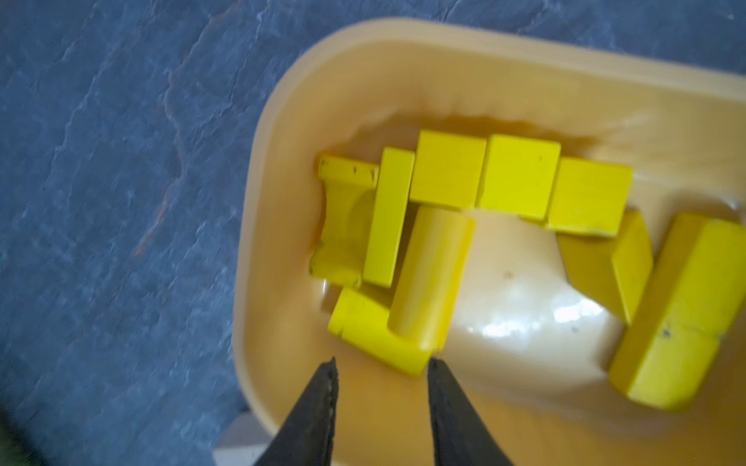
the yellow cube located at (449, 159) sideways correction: 3 centimetres to the right
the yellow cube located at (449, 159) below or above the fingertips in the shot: above
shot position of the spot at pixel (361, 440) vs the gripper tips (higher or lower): lower
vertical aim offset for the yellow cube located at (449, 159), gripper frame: 6 centimetres up
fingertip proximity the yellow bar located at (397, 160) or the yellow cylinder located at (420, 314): the yellow cylinder
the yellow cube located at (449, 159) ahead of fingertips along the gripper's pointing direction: 5 centimetres
